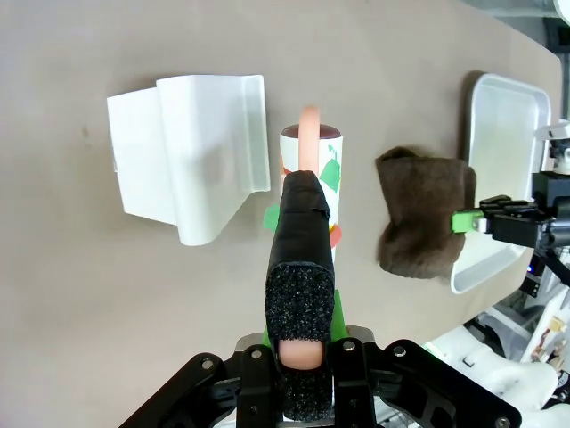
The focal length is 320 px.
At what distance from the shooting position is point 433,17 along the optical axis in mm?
316

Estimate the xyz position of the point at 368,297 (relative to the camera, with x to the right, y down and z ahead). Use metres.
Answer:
(0.109, 0.094, 0.440)

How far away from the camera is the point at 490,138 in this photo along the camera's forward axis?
1.444ft

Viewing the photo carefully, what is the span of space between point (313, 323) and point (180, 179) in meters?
0.13

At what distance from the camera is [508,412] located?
0.07 m

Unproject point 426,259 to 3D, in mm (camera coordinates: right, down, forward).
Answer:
(163, 34, 365)

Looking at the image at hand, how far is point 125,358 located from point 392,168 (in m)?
0.38

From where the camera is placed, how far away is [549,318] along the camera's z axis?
1.52m

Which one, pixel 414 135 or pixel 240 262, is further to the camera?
pixel 414 135

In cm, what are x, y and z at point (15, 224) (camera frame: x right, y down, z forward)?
(-25.0, -0.6, 21.5)

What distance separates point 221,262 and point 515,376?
779 mm

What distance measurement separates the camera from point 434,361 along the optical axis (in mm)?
93

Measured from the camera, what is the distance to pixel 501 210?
306 millimetres

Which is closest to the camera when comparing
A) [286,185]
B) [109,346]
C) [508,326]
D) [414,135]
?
[286,185]

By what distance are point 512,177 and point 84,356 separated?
2.397ft

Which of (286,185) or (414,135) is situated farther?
(414,135)

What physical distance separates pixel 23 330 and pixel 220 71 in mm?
331

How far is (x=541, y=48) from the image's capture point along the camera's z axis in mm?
439

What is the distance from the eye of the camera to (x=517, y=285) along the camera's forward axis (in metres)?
0.72

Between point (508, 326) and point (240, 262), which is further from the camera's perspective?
point (508, 326)

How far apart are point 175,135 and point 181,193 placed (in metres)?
0.04

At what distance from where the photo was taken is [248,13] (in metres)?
0.24

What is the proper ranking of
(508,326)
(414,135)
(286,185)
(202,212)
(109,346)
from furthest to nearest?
(508,326), (414,135), (109,346), (202,212), (286,185)
